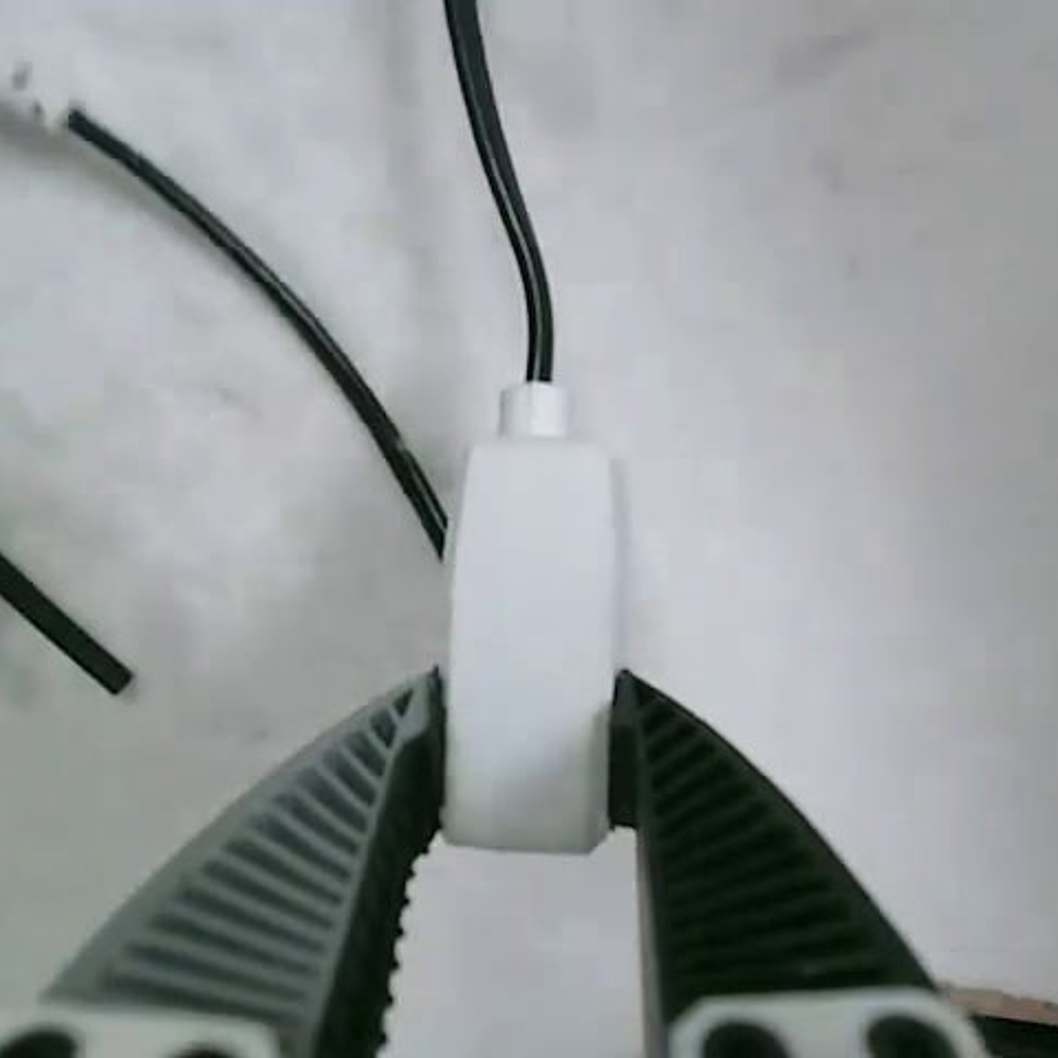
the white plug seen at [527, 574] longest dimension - 0.051 m.
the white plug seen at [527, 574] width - 0.021 m.
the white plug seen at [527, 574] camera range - 0.123 m.
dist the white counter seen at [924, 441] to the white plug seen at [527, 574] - 0.079 m.
